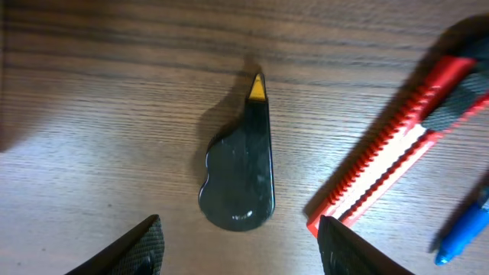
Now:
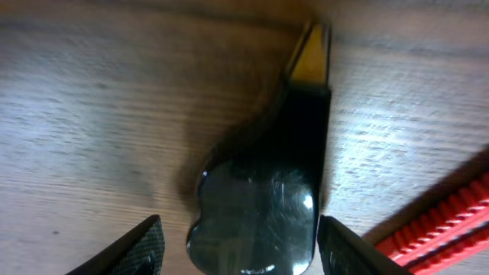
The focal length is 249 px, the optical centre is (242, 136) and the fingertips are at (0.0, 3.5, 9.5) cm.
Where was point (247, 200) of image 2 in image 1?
[233, 166]
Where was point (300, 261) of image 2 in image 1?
[267, 208]
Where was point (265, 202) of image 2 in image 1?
[243, 167]
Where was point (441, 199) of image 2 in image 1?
[352, 165]
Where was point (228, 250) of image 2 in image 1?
[223, 200]
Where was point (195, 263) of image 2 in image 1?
[204, 212]
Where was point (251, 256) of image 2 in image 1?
[237, 204]
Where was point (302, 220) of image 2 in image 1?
[263, 177]
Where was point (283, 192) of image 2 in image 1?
[251, 159]
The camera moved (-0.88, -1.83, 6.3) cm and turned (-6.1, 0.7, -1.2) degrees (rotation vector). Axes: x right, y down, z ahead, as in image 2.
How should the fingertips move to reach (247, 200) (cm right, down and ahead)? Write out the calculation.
Match in image 1: (233, 166)
Lens distortion: small
Corrected for the turn = (233, 166) rotated by (6.1, -0.7, 1.2) degrees = (230, 139)
Shift in y = 139 - 200 = -61 px
Pixels from centre = 139 - 136 = 3 px
Depth = (focal length × move down - pixels from centre × move ahead) / shift = (249 × (-1.83) - 3 × 6.3) / (-61) = (-455.67 - 18.9) / (-61) = -474.57 / (-61) = 7.8 cm
Right of the camera = (x - centre x) × depth / focal length = (247 - 242) × 7.8 / 249 = 0.2 cm
Down from the camera = (y - centre y) × depth / focal length = (200 - 136) × 7.8 / 249 = 2.0 cm
Offset = (right, down, depth) - fingertips = (0.2, 2.0, 7.8) - (0.0, 3.5, 9.5) = (0.2, -1.5, -1.7) cm
If I closed now, would that point be between the fingertips? no
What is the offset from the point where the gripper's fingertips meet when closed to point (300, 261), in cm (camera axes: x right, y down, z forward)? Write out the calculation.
Match in image 1: (267, 208)
Lens distortion: small
Corrected for the turn = (267, 208) rotated by (6.1, -0.7, 1.2) degrees = (262, 180)
Shift in y = 180 - 261 = -81 px
Pixels from centre = 180 - 136 = 44 px
Depth = (focal length × move down - pixels from centre × move ahead) / shift = (249 × (-1.83) - 44 × 6.3) / (-81) = (-455.67 - 277.2) / (-81) = -732.87 / (-81) = 9.0 cm
Right of the camera = (x - centre x) × depth / focal length = (300 - 242) × 9.0 / 249 = 2.1 cm
Down from the camera = (y - centre y) × depth / focal length = (261 - 136) × 9.0 / 249 = 4.5 cm
Offset = (right, down, depth) - fingertips = (2.1, 4.5, 9.0) - (0.0, 3.5, 9.5) = (2.1, 1.0, -0.5) cm
If I closed now, would that point be between the fingertips? maybe
